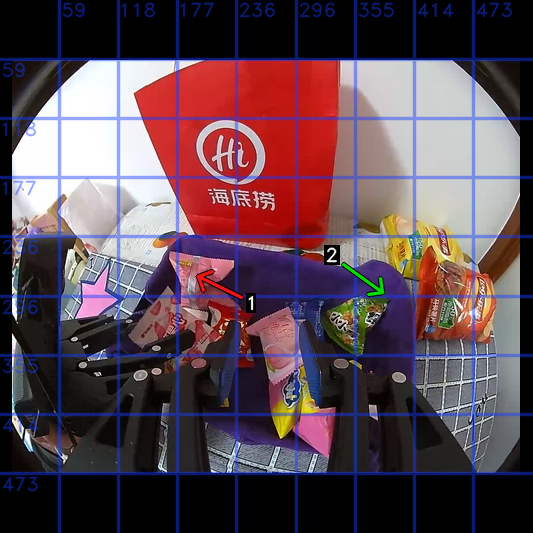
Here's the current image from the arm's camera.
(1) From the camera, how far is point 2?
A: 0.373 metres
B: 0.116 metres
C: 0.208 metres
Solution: C
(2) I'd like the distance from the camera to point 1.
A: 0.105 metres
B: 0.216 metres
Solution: B
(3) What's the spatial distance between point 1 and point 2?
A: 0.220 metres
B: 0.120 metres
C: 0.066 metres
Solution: A
